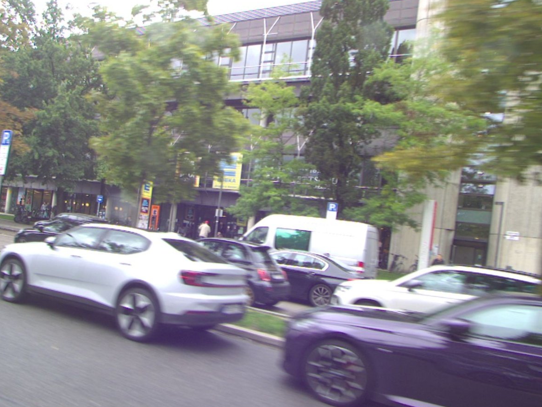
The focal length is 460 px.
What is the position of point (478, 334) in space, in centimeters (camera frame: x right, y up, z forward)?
(195, -120, 449)

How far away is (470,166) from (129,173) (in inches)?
283

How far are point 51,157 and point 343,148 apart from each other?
17.8m

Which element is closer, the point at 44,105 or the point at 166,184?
the point at 166,184

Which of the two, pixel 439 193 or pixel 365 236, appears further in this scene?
pixel 439 193

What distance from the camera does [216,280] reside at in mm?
6095

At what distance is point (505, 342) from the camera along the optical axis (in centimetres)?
423

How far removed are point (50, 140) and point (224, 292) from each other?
2664 cm

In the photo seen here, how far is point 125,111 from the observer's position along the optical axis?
9669mm

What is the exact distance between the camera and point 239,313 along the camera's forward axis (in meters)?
6.49

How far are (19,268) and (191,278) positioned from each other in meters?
3.28

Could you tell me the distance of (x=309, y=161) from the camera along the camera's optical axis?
2727cm

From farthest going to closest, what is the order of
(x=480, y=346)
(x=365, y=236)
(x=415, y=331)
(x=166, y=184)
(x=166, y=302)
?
(x=365, y=236) → (x=166, y=184) → (x=166, y=302) → (x=415, y=331) → (x=480, y=346)

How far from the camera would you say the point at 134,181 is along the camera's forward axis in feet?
34.6

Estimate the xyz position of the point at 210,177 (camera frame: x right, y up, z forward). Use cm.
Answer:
(-134, 54, 993)

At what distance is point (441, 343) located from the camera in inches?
172

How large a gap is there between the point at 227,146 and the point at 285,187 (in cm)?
1745

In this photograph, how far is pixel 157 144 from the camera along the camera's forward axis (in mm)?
9140

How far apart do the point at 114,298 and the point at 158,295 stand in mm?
737

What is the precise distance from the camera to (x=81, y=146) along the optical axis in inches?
1152

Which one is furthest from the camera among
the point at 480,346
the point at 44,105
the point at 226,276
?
the point at 44,105

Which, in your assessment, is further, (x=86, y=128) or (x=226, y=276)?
(x=86, y=128)

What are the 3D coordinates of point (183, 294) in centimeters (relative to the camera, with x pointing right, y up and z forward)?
(-114, -114, 584)
